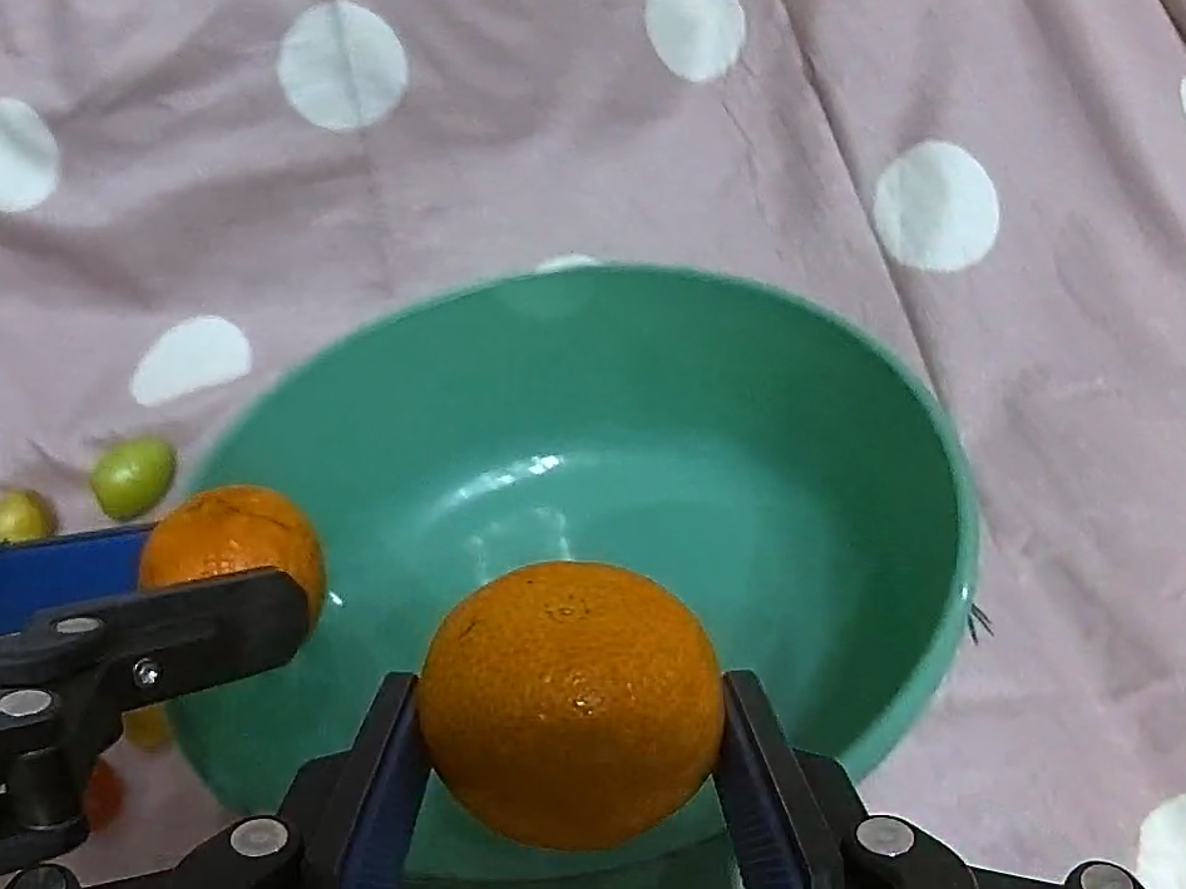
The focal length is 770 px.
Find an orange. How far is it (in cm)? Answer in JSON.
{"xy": [574, 686], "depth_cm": 9.5}
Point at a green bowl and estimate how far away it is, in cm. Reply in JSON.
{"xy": [700, 431], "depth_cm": 27.6}
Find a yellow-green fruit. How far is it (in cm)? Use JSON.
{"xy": [128, 483], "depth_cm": 32.1}
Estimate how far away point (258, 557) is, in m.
0.141
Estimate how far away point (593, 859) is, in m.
0.119
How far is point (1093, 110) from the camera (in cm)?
28.8
